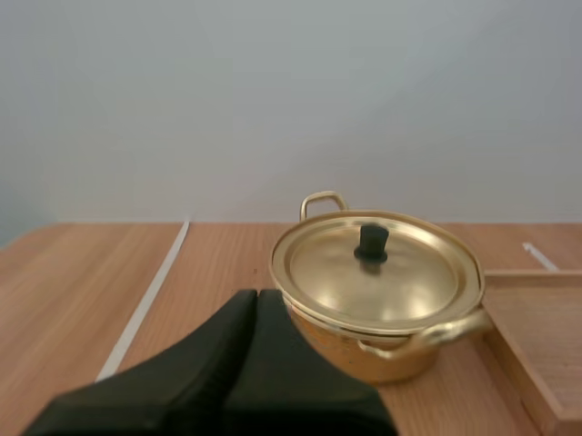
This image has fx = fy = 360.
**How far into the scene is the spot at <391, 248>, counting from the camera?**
It's 12.0 in away.

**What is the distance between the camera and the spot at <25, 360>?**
Looks like 11.3 in.

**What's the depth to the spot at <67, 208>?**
Around 19.4 in.

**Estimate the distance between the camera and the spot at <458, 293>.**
It's 10.0 in away.

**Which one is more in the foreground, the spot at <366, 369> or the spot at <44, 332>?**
The spot at <366, 369>.

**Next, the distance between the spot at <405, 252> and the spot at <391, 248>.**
Just about 0.5 in.

